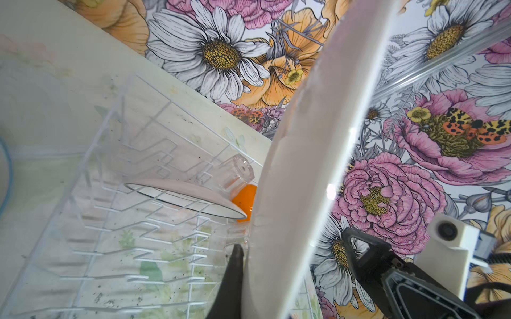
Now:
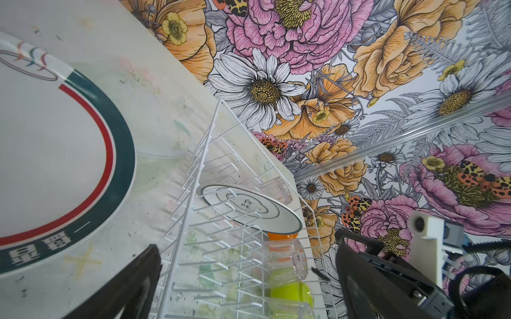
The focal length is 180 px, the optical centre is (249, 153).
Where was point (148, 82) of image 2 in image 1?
[47, 62]
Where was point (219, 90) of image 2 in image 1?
[166, 60]
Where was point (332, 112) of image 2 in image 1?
[305, 70]
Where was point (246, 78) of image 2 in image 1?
[193, 41]
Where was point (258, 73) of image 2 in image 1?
[207, 33]
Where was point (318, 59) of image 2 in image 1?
[277, 6]
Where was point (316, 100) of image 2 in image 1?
[284, 59]
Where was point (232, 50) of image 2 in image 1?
[166, 6]
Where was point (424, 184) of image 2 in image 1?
[408, 138]
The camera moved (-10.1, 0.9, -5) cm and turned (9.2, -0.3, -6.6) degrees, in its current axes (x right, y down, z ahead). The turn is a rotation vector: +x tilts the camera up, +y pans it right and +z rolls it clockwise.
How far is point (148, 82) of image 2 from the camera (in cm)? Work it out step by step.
In image 1: (47, 62)
Lens distortion: small, but non-square pixels can throw off triangulation
Depth by eye: about 34.9 cm
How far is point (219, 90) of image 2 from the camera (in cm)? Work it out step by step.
In image 1: (166, 60)
Lens distortion: small, but non-square pixels can throw off triangulation
Depth by eye: about 56.5 cm
